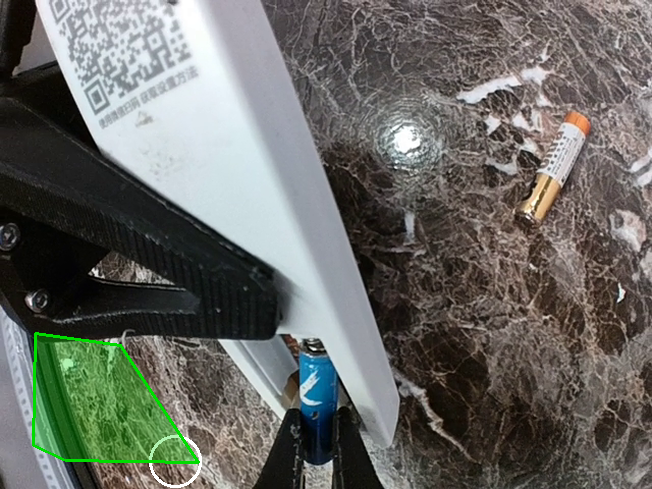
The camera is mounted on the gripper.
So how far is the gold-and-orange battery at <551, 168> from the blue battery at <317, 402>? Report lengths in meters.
0.099

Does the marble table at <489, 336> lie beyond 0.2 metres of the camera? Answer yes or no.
No.

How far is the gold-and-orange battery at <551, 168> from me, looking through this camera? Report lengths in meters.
0.092

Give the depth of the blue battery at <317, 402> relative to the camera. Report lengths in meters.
0.083

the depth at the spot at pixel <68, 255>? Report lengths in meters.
0.075

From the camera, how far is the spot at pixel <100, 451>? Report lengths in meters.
0.177

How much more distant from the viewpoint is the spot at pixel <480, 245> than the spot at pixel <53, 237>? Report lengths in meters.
0.039

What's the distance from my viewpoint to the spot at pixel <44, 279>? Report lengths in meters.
0.069

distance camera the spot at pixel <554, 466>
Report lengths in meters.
0.087

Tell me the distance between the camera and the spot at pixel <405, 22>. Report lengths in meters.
0.126

